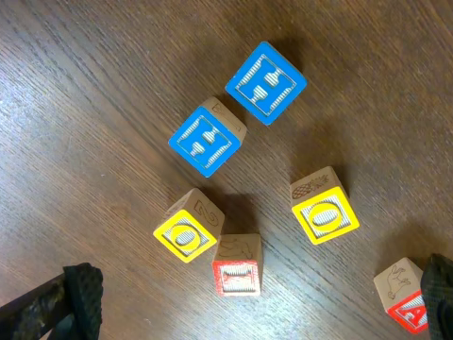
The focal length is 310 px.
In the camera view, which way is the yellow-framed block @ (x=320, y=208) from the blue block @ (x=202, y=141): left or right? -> Right.
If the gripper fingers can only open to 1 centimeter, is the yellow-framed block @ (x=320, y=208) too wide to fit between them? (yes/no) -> Yes.
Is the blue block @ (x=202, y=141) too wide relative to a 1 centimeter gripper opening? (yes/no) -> Yes.
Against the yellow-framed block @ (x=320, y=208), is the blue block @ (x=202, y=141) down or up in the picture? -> Up.
